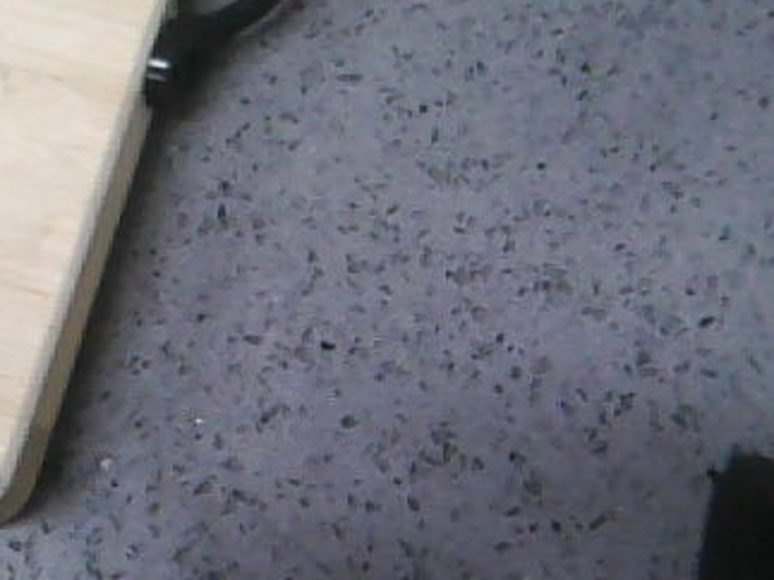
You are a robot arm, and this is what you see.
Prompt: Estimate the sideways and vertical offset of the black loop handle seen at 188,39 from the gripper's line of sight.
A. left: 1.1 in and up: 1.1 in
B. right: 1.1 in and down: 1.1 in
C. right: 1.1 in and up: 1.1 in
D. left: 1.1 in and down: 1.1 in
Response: A

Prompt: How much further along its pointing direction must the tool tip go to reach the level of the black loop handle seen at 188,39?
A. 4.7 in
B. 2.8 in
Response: A

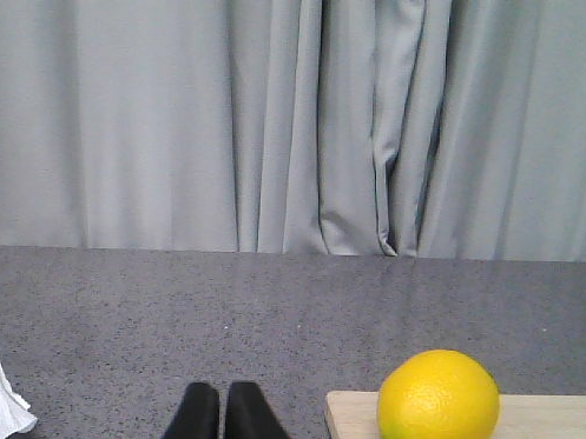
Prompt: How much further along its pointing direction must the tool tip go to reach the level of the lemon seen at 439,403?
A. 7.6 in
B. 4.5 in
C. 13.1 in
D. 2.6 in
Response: A

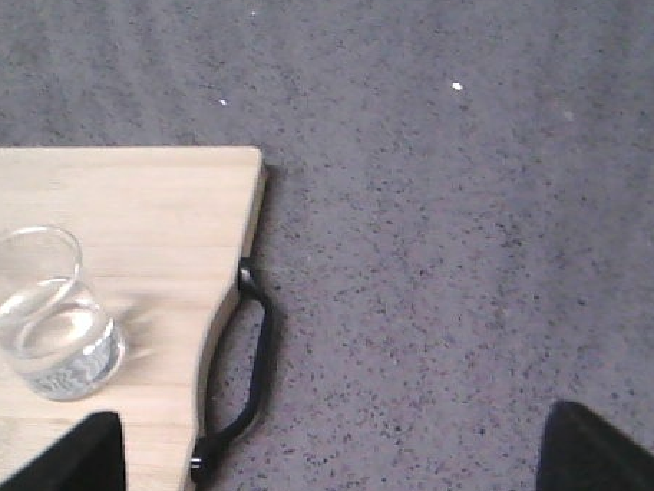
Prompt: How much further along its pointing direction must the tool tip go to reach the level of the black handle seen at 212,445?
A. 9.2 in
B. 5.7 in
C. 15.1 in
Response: B

